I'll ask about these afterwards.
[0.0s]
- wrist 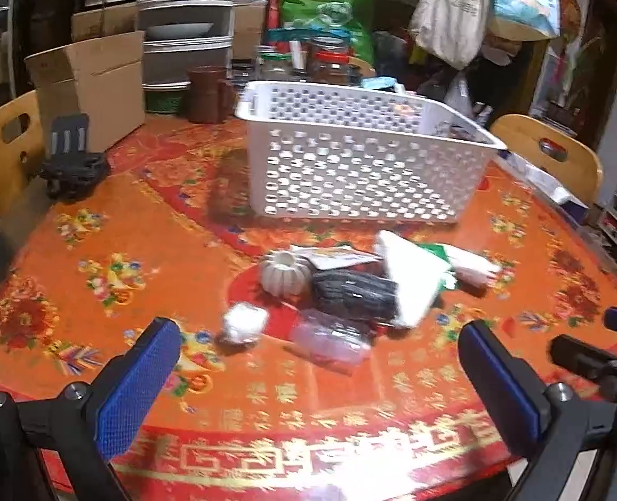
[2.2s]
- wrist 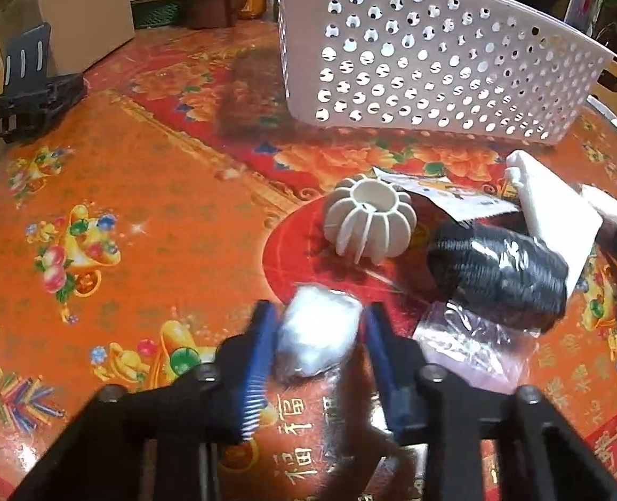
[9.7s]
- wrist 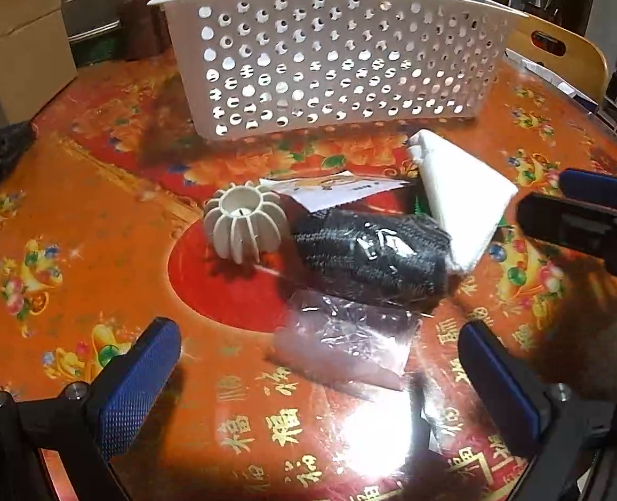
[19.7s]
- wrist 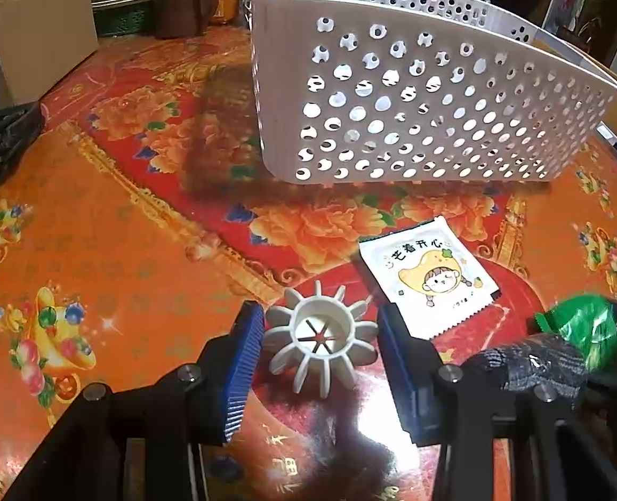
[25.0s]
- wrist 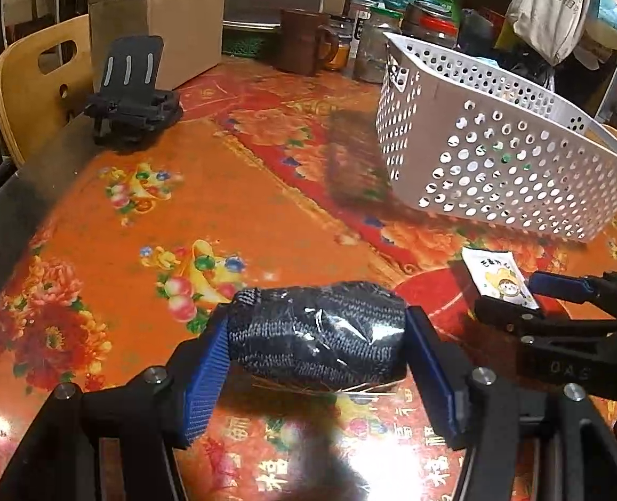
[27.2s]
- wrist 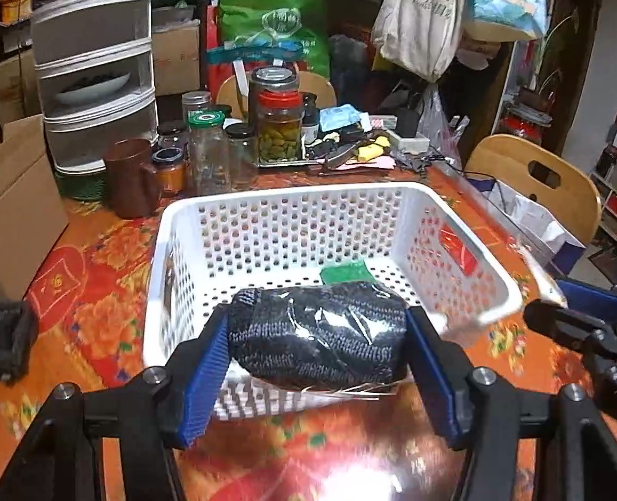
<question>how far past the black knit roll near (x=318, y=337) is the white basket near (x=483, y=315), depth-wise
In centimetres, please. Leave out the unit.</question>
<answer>13.0</answer>
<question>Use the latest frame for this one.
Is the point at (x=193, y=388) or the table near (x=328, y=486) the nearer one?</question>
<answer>point at (x=193, y=388)</answer>
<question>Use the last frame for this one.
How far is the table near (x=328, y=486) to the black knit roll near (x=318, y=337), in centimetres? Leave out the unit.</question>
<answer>22.6</answer>
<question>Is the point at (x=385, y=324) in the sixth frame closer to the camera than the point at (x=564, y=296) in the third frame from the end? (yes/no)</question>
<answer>yes</answer>
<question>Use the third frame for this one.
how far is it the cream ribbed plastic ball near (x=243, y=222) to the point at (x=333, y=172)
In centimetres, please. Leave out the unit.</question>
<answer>9.8</answer>
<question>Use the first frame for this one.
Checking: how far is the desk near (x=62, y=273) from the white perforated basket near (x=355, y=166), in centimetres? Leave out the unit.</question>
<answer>32.2</answer>
